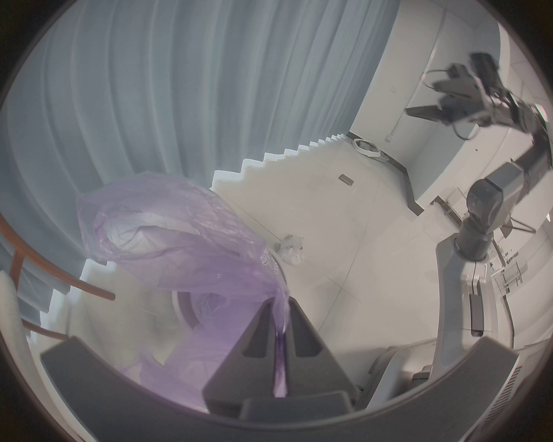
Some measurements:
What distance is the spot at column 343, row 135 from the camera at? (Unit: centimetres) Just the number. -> 187.9
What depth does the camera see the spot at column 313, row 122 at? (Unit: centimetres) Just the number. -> 105.9
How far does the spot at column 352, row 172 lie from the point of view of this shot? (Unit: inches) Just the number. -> 46.9
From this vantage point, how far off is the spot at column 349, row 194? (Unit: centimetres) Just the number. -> 96.9
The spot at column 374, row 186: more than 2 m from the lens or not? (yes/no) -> No
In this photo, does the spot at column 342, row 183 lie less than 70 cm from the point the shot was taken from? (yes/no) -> No
